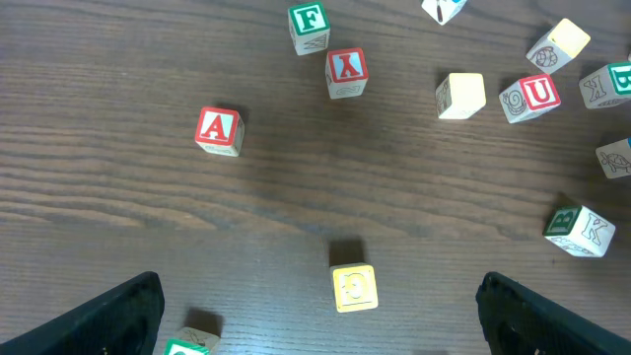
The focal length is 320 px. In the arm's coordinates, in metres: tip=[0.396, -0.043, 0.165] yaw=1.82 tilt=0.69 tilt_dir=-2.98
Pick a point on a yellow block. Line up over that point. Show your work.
Yellow block: at (568, 35)
Going straight down, the gripper lands at: (301, 267)
Error right in the picture: about 0.233 m
Error up in the picture: about 0.201 m
Picture right, in the arm's axes = (cos(yaw), sin(yaw)) = (cos(1.82), sin(1.82)) = (-0.247, 0.969)
Picture up, in the arm's axes = (-sin(yaw), cos(yaw)) = (-0.969, -0.247)
Move = error right * picture right + error up * picture up = 0.233 * (-0.247, 0.969) + 0.201 * (-0.969, -0.247) = (-0.252, 0.176) m
Target = tip + move = (0.396, -0.043) + (-0.252, 0.176) = (0.144, 0.133) m
Distance to move = sqrt((-0.252)^2 + 0.176^2) = 0.307 m
Lined up already (within 0.02 m)? 0.307 >= 0.02, so no
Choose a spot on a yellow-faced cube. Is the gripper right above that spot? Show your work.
Yellow-faced cube: at (351, 276)
Going straight down, the gripper lands at: (301, 267)
Error right in the picture: about 0.036 m
Error up in the picture: about -0.005 m
Picture right, in the arm's axes = (cos(yaw), sin(yaw)) = (cos(1.82), sin(1.82)) = (-0.247, 0.969)
Picture up, in the arm's axes = (-sin(yaw), cos(yaw)) = (-0.969, -0.247)
Move = error right * picture right + error up * picture up = 0.036 * (-0.247, 0.969) + (-0.005) * (-0.969, -0.247) = (-0.004, 0.036) m
Target = tip + move = (0.396, -0.043) + (-0.004, 0.036) = (0.392, -0.007) m
Distance to move = sqrt((-0.004)^2 + 0.036^2) = 0.036 m
Lined up (within 0.02 m)? 0.036 >= 0.02, so no
